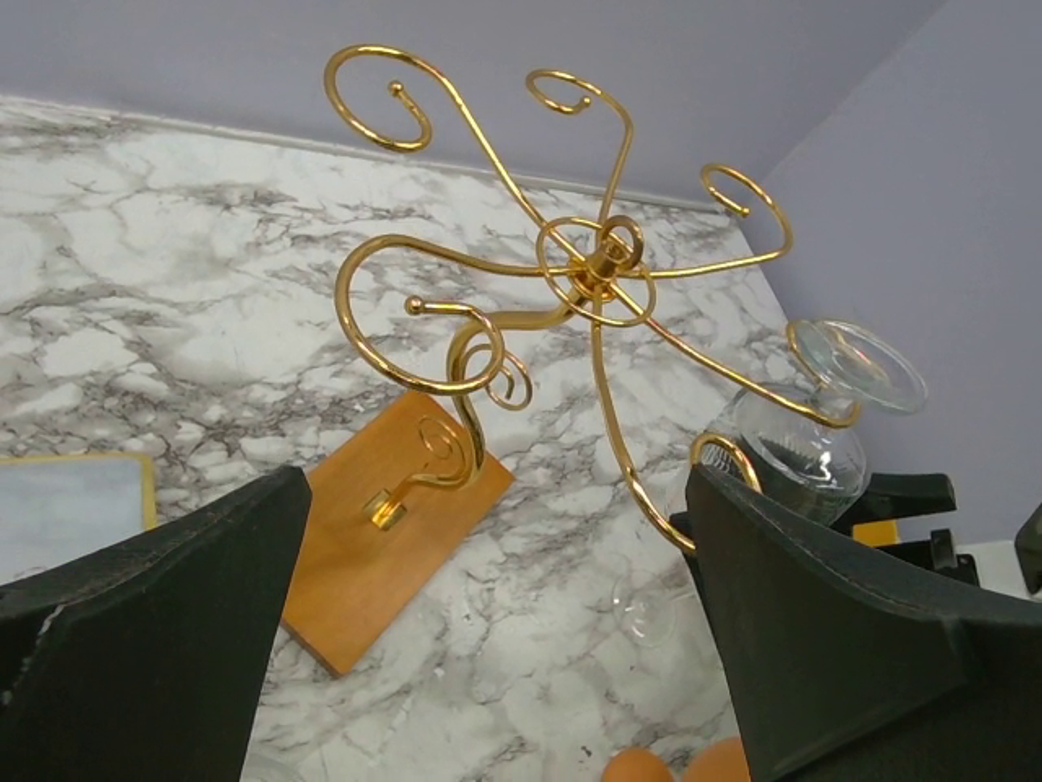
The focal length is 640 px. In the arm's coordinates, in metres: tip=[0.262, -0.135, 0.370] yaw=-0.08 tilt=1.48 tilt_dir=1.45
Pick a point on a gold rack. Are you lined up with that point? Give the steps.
Gold rack: at (591, 276)
Spot straight below the gripper: (278, 704)
Offset right in the image ≈ 0.053 m
Offset up in the image ≈ 0.122 m
Image right, in the arm's axes = (cos(yaw), sin(yaw)) = (cos(-0.08), sin(-0.08)) = (0.997, -0.080)
Image up, in the arm's axes = (-sin(yaw), cos(yaw)) = (0.080, 0.997)
Move = offset right × image right + offset up × image up = 0.053 × (0.997, -0.080) + 0.122 × (0.080, 0.997) = (0.063, 0.117) m
Target = tip + move = (0.262, -0.135) + (0.063, 0.117) = (0.325, -0.018) m
Distance to move = √(0.063² + 0.117²) = 0.133 m
Lined up (within 0.02 m)? 0.133 ≥ 0.02, so no
